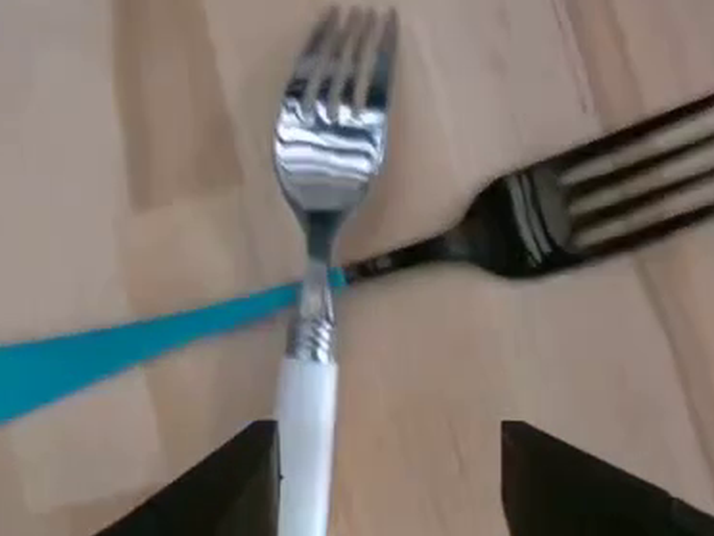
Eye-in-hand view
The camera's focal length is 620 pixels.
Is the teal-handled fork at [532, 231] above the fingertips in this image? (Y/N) Y
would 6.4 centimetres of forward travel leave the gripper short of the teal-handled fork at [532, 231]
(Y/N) N
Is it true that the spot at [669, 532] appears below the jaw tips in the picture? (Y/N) Y
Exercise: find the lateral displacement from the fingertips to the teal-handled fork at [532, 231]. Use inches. 1.3 to the right
